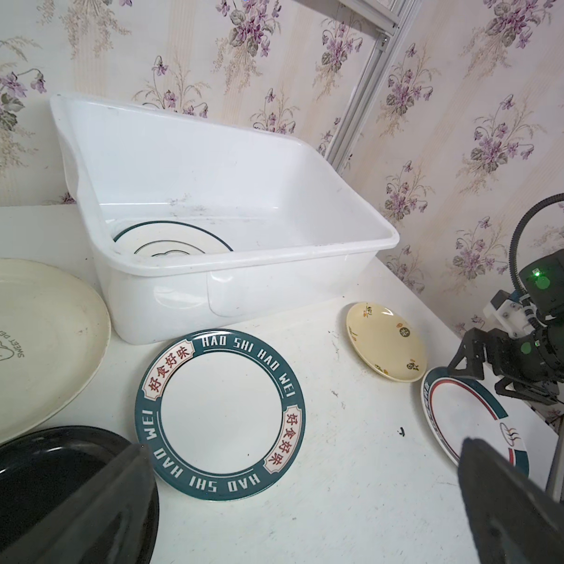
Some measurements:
The side of the image the black plate seen at (18, 482) must move toward to reach the lettered plate seen at (218, 396) is the right.
Looking at the image, the lettered plate seen at (218, 396) is positioned relative to the black plate seen at (18, 482) in this vertical direction: up.
toward the black plate seen at (18, 482), the camera-relative depth direction for the lettered plate seen at (218, 396): closer
